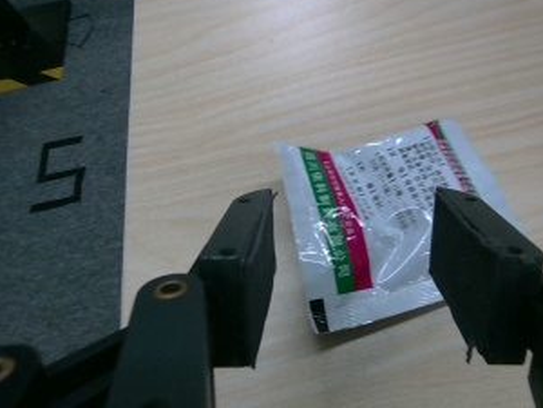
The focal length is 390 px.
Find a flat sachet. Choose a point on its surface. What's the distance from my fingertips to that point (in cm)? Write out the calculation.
Where the fingertips would meet: pixel (357, 216), depth ≈ 11.4 cm
Flat sachet: pixel (388, 218), depth ≈ 14.1 cm
Ahead = object depth − fingertip depth = 14.1 − 11.4 = 2.7 cm
Right of the fingertips ≈ 1.3 cm
Down from the fingertips ≈ 0.2 cm
Straight-line distance = √(ahead² + right² + down²) = √(2.7² + 1.3² + 0.2²) = 3.0 cm
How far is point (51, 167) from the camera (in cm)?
96.8
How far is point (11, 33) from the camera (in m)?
1.092
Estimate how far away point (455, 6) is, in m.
0.204
